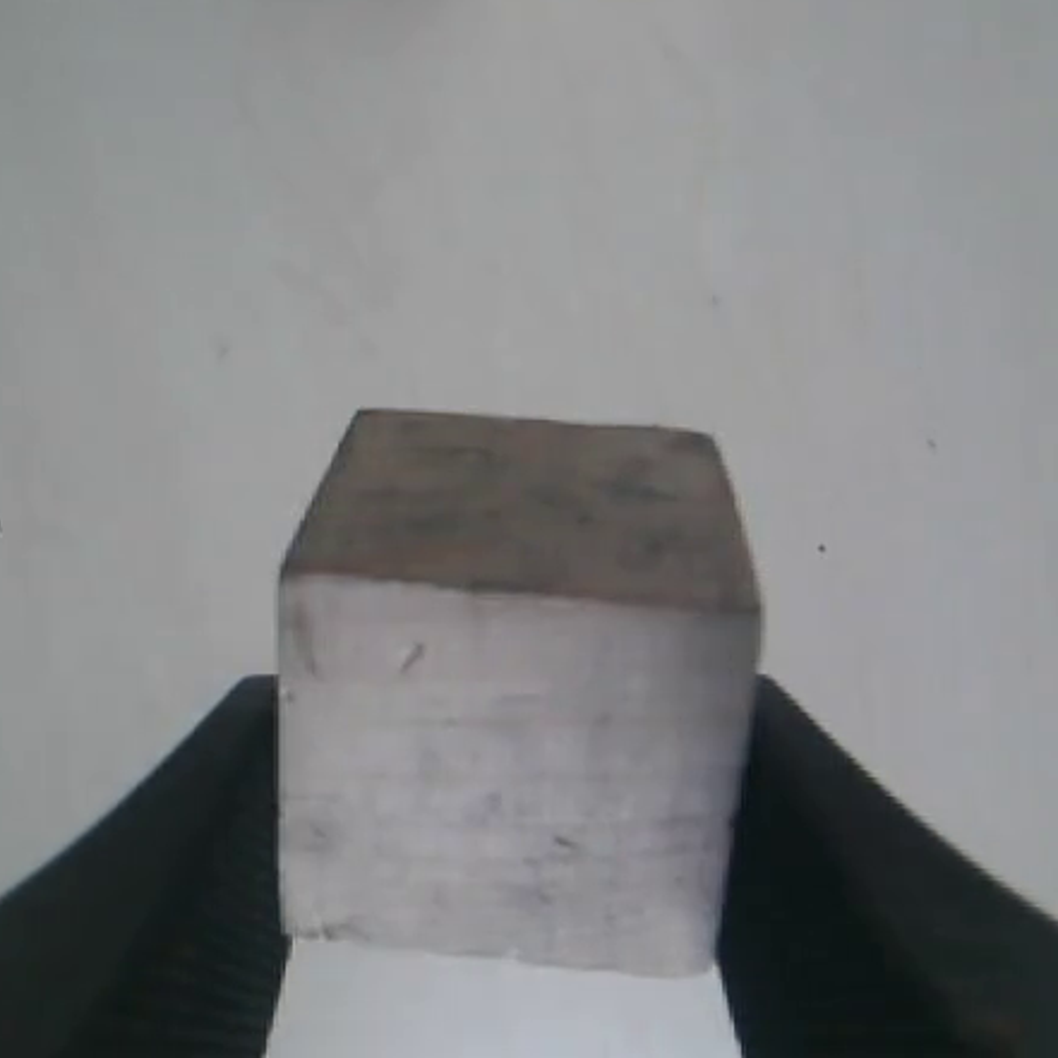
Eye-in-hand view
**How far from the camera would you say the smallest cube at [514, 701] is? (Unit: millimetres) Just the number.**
92

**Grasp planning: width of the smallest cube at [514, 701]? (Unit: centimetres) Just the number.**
3.7

